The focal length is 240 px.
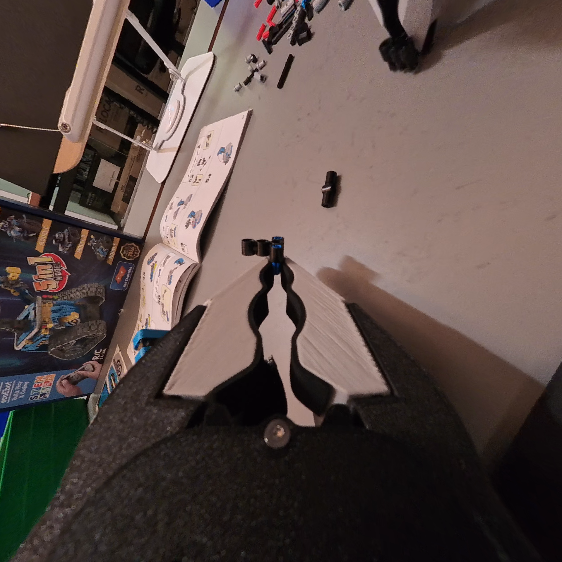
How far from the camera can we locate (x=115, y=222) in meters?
3.437

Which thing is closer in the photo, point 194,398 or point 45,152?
point 194,398

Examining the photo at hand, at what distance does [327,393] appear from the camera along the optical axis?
0.067 m

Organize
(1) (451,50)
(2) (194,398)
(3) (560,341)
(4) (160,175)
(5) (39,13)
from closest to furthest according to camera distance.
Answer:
(2) (194,398) < (3) (560,341) < (1) (451,50) < (5) (39,13) < (4) (160,175)

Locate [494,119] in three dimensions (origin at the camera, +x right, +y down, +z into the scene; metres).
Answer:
(0.102, -0.077, 0.112)

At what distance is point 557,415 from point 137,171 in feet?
13.772

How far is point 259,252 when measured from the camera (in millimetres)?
129

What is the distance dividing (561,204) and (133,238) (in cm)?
49.5

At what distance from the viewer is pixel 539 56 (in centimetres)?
10.5

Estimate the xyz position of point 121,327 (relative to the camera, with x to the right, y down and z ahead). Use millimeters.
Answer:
(-287, 84, 425)

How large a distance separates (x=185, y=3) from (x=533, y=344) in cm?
375.7

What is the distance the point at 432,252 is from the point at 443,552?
11.2 cm

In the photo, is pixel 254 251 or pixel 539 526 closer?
pixel 539 526

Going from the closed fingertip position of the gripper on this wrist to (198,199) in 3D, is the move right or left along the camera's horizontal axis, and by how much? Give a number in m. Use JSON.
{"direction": "left", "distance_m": 0.103}

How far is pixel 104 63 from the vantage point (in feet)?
0.988

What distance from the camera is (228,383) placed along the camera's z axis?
6.5 cm

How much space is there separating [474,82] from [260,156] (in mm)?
169

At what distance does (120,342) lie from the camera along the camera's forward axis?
41.2 centimetres

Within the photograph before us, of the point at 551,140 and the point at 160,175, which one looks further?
the point at 160,175

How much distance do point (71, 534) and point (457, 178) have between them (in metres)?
0.173

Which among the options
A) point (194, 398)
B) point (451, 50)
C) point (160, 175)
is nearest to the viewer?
point (194, 398)

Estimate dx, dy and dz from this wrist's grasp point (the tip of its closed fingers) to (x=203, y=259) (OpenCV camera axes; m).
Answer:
(-0.091, -0.010, 0.123)

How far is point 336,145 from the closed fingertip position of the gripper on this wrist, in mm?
98

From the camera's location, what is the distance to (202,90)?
378mm

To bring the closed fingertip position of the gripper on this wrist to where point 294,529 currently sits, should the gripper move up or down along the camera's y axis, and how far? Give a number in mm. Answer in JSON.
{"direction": "down", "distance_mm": 56}

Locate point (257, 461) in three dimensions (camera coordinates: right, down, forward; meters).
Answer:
(-0.005, 0.036, 0.047)

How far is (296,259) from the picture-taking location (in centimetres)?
17.9
